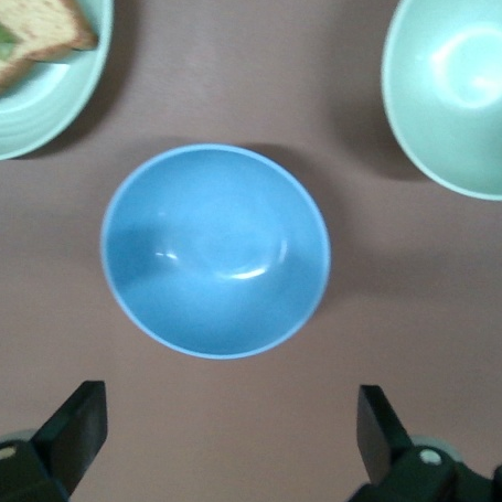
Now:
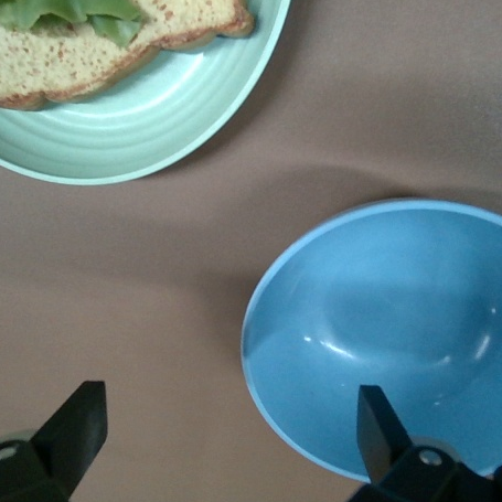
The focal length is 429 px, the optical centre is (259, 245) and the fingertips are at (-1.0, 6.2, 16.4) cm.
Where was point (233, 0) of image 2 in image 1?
[75, 25]
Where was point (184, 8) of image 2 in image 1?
[42, 31]
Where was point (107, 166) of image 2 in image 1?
[6, 147]
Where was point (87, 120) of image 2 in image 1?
out of view
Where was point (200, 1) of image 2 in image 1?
[52, 26]
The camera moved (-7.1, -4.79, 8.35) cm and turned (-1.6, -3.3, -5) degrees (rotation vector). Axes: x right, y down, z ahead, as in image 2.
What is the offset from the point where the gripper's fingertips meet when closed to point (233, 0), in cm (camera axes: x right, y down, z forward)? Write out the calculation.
Match in image 1: (75, 25)
Lens distortion: small
Corrected for the turn = (75, 25) rotated by (1.6, 3.3, 5) degrees = (121, 0)
Disparity in x = 121 - 233 = -112 px
Pixels from centre = 121 - 259 = -138 px
Depth = (focal length * move right - pixels from centre * move ahead) / disparity = (429 * (-7.1) - (-138) * 8.35) / (-112) = (-3045.9 - (-1152.3)) / (-112) = -1893.6 / (-112) = 16.9 cm
Right of the camera = (x - centre x) * depth / focal length = (233 - 259) * 16.9 / 429 = -1.0 cm
Down from the camera = (y - centre y) * depth / focal length = (0 - 245) * 16.9 / 429 = -9.7 cm
From the fingertips = (right, down, depth) - fingertips = (-1.0, -9.7, 16.9) - (-1.0, 6.2, 16.4) = (0.0, -15.9, 0.5) cm
Between the fingers? no
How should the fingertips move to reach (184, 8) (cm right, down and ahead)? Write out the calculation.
Match in image 1: (42, 31)
Lens distortion: small
Corrected for the turn = (42, 31) rotated by (1.6, 3.3, 5) degrees = (89, 5)
Disparity in x = 89 - 184 = -95 px
Pixels from centre = 89 - 259 = -170 px
Depth = (focal length * move right - pixels from centre * move ahead) / disparity = (429 * (-7.1) - (-170) * 8.35) / (-95) = (-3045.9 - (-1419.5)) / (-95) = -1626.4 / (-95) = 17.1 cm
Right of the camera = (x - centre x) * depth / focal length = (184 - 259) * 17.1 / 429 = -3.0 cm
Down from the camera = (y - centre y) * depth / focal length = (8 - 245) * 17.1 / 429 = -9.4 cm
From the fingertips = (right, down, depth) - fingertips = (-3.0, -9.4, 17.1) - (-1.0, 6.2, 16.4) = (-2.0, -15.6, 0.7) cm
Between the fingers? no
